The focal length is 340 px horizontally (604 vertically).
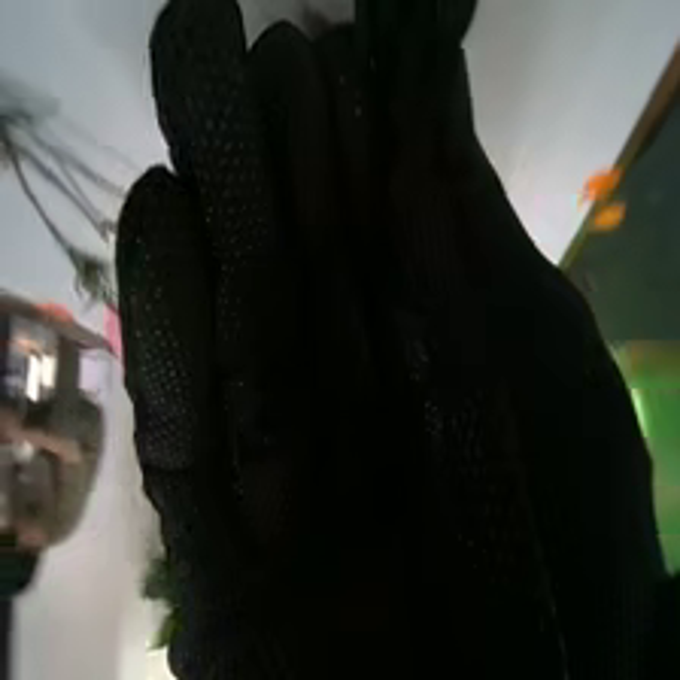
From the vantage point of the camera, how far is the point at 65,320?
21.9 cm

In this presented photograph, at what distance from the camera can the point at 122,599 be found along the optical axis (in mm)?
2463

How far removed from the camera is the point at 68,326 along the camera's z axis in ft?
0.741

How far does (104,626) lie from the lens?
7.921ft
